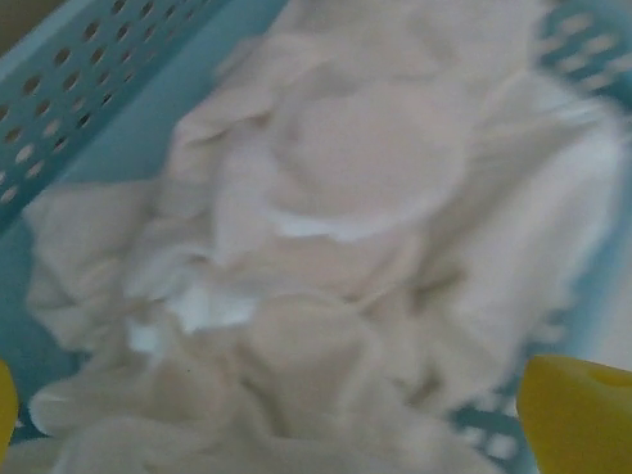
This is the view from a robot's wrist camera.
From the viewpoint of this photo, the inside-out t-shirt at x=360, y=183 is 166mm away.
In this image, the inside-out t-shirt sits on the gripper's right.
